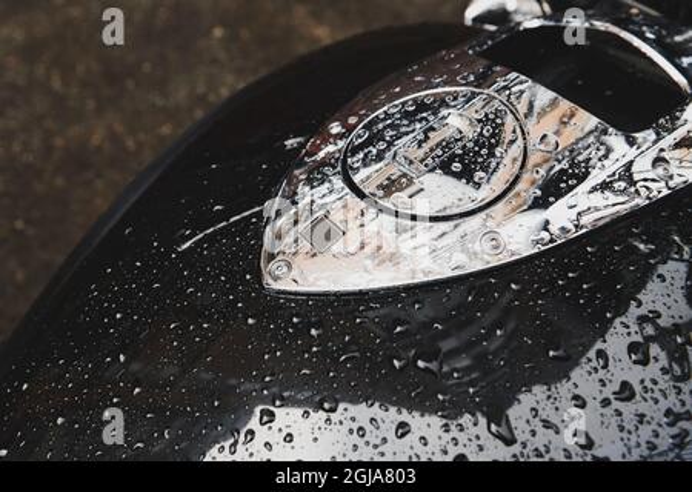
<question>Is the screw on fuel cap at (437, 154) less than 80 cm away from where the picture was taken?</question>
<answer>yes</answer>
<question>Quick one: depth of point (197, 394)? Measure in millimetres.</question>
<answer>526 mm</answer>
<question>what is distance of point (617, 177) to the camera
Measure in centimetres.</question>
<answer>55.1 cm</answer>
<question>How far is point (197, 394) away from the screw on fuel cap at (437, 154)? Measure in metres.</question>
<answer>0.135 m</answer>
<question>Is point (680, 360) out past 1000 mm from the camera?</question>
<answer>no</answer>
